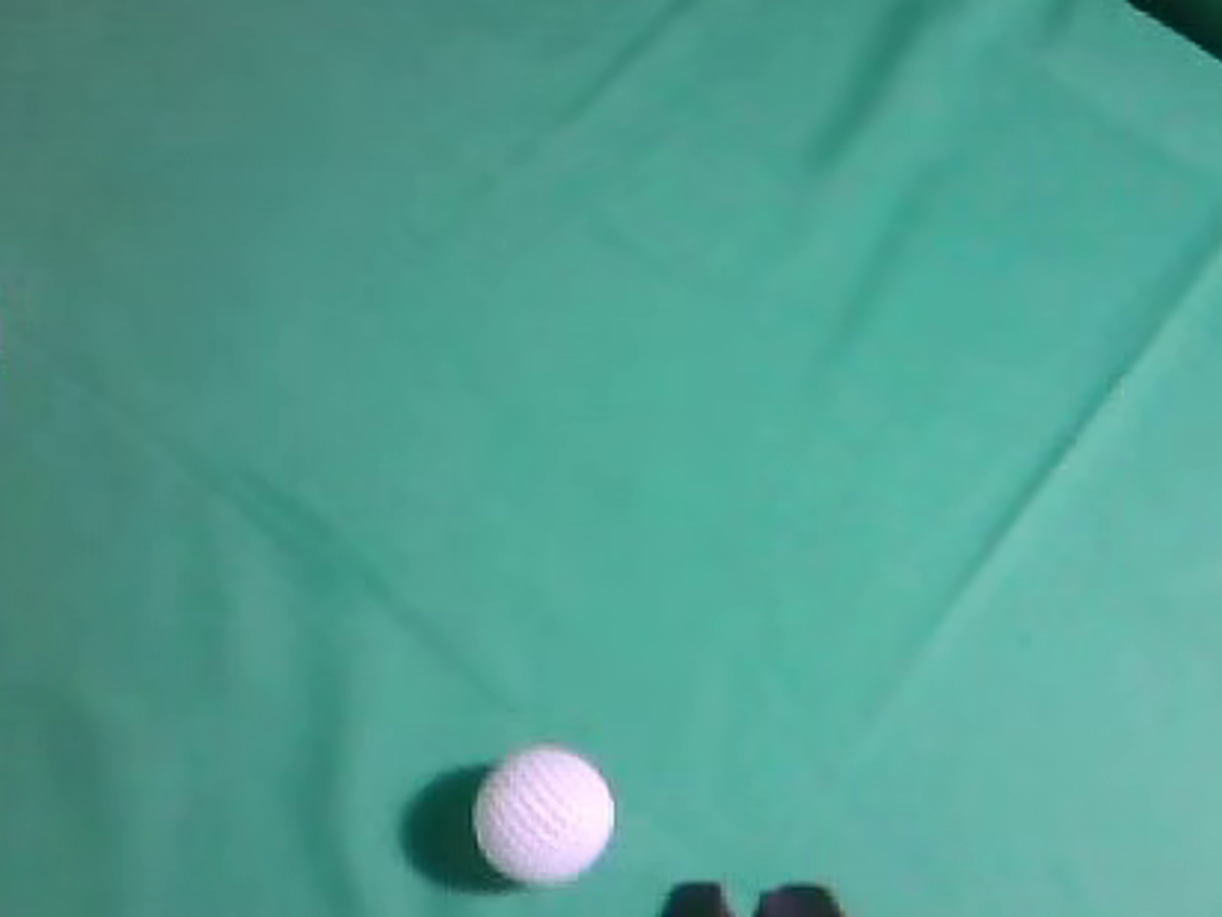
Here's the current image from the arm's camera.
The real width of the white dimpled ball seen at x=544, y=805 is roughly 40 mm.
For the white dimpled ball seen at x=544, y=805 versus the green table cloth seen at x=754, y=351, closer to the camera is the white dimpled ball.
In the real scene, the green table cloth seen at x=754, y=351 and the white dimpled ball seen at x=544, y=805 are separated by 184 mm, point to point.
